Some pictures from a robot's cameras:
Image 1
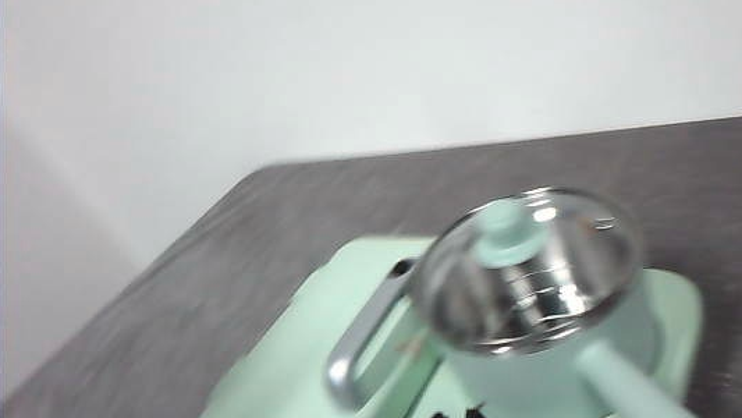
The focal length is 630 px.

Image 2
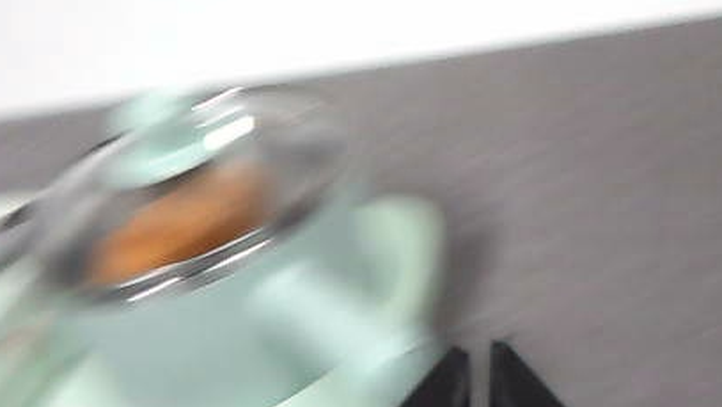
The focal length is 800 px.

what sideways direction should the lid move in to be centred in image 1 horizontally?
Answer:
Left.
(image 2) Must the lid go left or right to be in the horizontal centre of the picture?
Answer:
Right.
